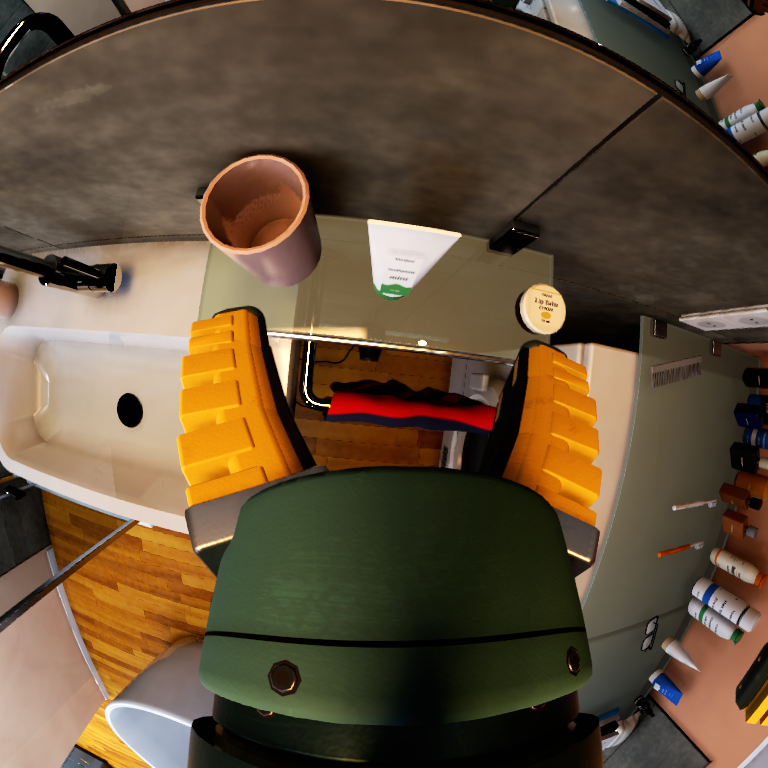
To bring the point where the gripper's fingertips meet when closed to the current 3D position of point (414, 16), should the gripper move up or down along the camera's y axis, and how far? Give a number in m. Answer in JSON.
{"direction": "up", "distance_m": 0.135}

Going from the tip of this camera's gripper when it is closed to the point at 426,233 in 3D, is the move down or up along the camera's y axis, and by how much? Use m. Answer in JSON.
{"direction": "up", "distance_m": 0.077}

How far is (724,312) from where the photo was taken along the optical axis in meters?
0.308

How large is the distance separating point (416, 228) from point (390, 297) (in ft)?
0.383

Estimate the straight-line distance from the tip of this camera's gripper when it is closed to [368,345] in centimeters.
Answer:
18.5

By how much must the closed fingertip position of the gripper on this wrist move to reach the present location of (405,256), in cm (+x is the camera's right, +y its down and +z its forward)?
(1.0, -7.3, 8.8)

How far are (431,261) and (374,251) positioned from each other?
36 millimetres

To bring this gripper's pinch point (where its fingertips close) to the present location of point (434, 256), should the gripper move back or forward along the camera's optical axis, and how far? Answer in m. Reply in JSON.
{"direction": "forward", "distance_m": 0.085}

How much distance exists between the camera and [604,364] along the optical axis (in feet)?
1.575

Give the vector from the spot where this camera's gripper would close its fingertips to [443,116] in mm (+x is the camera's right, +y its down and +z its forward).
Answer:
(29, -136, 28)

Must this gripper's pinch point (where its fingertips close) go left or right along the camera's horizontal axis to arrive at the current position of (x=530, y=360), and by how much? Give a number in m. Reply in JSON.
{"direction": "right", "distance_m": 0.045}

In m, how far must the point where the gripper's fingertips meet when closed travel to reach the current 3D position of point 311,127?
0.159

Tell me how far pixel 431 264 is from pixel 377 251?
0.036 metres

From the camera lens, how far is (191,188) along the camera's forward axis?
0.776 feet

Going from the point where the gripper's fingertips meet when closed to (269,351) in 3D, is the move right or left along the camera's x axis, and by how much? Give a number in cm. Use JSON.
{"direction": "left", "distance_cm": 3.4}

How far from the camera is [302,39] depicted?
0.095 m

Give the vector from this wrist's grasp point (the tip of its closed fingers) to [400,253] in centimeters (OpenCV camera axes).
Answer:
(0.7, -7.4, 8.4)

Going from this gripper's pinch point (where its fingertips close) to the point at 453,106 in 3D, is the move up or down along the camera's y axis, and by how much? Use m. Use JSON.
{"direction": "up", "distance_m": 0.135}

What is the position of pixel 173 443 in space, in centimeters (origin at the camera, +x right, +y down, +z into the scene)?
(-34.1, 9.6, 49.4)

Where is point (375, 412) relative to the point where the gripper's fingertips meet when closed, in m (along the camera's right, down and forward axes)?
(-0.013, 0.039, 0.298)
